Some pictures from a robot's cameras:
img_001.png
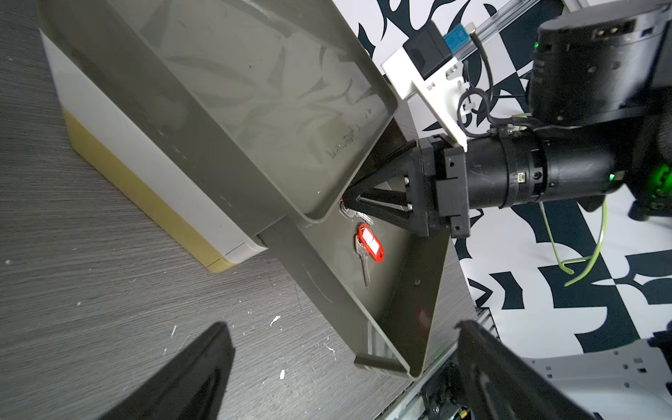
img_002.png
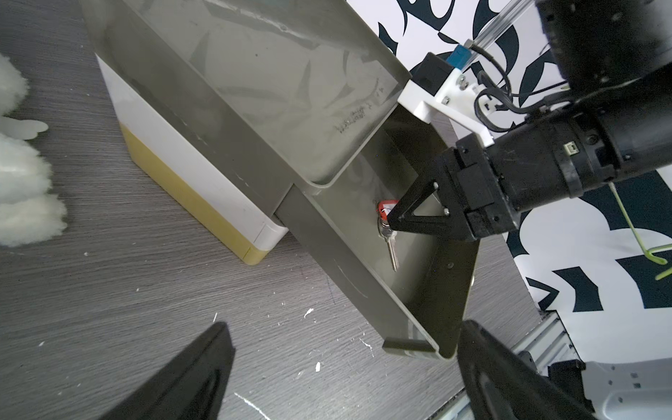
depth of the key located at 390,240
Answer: 0.249 m.
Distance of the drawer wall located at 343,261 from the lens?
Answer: 0.172 m.
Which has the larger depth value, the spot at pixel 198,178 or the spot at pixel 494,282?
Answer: The spot at pixel 494,282.
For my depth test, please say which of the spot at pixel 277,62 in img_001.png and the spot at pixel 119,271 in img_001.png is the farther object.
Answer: The spot at pixel 119,271 in img_001.png.
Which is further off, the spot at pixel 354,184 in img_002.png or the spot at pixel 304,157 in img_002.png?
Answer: The spot at pixel 354,184 in img_002.png.
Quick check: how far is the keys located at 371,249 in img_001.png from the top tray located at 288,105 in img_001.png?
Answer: 0.165 m.
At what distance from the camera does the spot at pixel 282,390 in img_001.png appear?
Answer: 0.307 m.
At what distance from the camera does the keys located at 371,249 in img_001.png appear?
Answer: 0.267 m.
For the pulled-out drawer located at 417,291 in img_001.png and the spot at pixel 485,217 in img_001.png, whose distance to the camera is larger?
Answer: The spot at pixel 485,217 in img_001.png.
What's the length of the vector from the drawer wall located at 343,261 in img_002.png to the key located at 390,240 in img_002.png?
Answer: 0.092 m.
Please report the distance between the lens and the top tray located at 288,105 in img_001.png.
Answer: 0.167 m.
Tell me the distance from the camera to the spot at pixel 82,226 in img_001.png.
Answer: 0.235 m.
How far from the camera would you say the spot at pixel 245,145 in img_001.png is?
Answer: 0.137 m.
